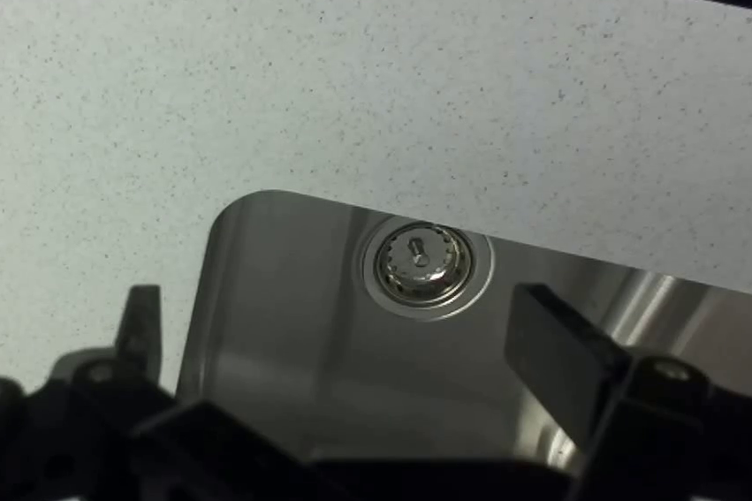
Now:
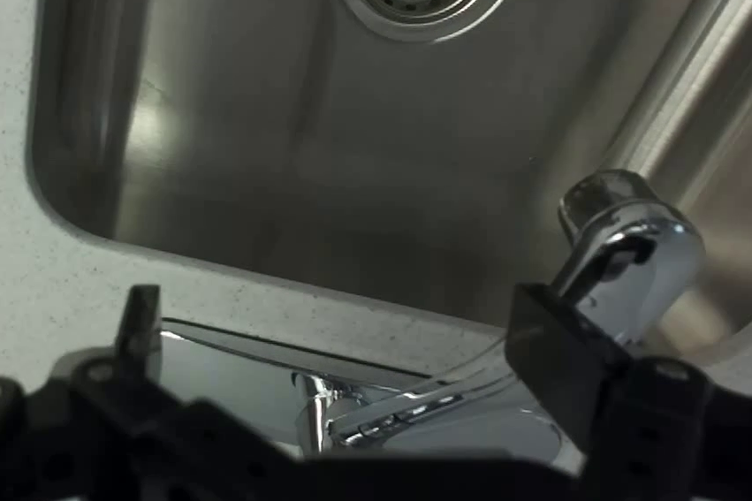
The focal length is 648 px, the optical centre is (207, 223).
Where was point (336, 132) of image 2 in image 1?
[363, 371]
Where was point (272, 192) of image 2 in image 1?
[318, 410]
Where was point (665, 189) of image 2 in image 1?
hidden
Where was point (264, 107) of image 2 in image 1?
[312, 353]
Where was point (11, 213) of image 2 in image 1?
hidden
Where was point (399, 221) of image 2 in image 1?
[411, 433]
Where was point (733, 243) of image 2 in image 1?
hidden
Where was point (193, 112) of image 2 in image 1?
[261, 355]
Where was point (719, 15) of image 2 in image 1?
[624, 324]
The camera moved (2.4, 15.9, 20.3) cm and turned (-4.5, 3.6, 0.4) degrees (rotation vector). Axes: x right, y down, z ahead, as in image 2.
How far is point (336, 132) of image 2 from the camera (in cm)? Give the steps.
Same point in image 1: (363, 371)
Lens distortion: small
With the camera's turn undone = (363, 371) rotated by (4.5, -3.6, -0.4) degrees = (319, 316)
Parallax in y = 316 - 132 = 184 px
Pixels from centre = 316 - 223 = 93 px
Depth = (focal length · move down - pixels from centre · move ahead) / parallax = (648 · 15.9 - 93 · 20.3) / 184 = (10303.2 - 1887.9) / 184 = 8415.3 / 184 = 45.7 cm
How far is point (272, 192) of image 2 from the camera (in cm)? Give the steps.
Same point in image 1: (318, 410)
Lens distortion: small
With the camera's turn undone = (318, 410) rotated by (4.5, -3.6, -0.4) degrees = (276, 354)
Parallax in y = 354 - 192 = 162 px
Pixels from centre = 354 - 223 = 131 px
Depth = (focal length · move down - pixels from centre · move ahead) / parallax = (648 · 15.9 - 131 · 20.3) / 162 = (10303.2 - 2659.3) / 162 = 7643.9 / 162 = 47.2 cm
